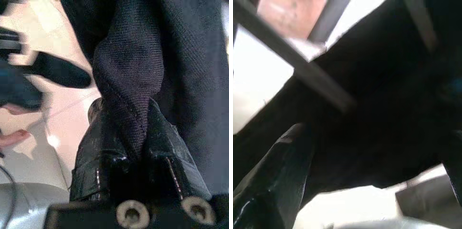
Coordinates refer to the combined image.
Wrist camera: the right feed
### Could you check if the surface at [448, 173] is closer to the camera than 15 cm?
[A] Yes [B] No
[A] Yes

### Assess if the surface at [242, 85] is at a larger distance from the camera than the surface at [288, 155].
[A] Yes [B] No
[A] Yes

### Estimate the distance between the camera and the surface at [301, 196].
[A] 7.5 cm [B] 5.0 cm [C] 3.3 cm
[A] 7.5 cm

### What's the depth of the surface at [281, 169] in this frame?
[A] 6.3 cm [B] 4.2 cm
[A] 6.3 cm

